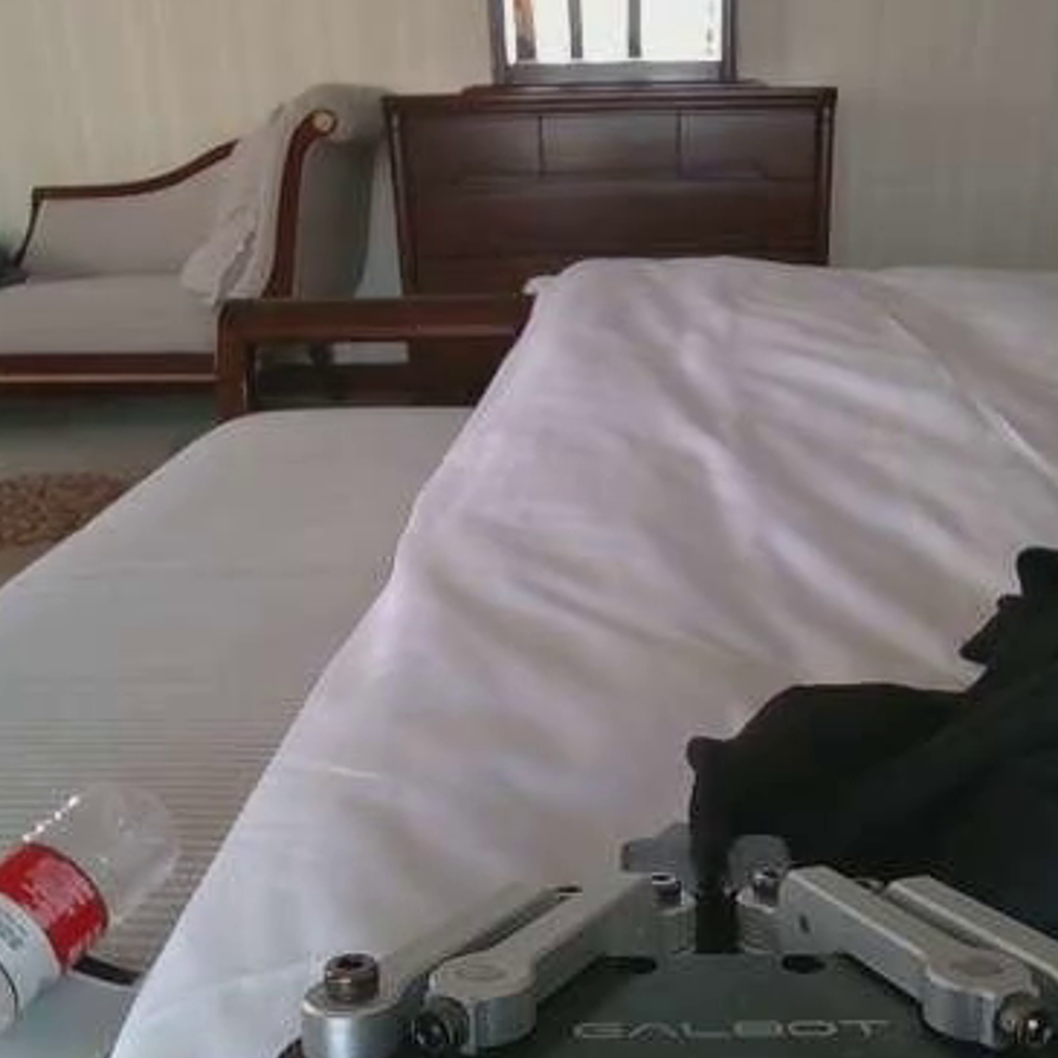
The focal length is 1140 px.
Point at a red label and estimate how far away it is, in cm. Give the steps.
Position in the image: (33, 876)
Endpoints: (7, 855), (93, 941)
Apparent span = √((93 − 7)² + (941 − 855)²) = 122 px
Actual span ≈ 5.7 cm
Distance from the camera = focal length × actual span / apparent span = 1140 × 5.7 / 122 = 53.3 cm
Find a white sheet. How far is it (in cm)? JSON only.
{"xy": [734, 479], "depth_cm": 70.2}
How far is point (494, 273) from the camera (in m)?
3.06
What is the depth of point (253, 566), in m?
1.07
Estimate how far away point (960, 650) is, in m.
0.49
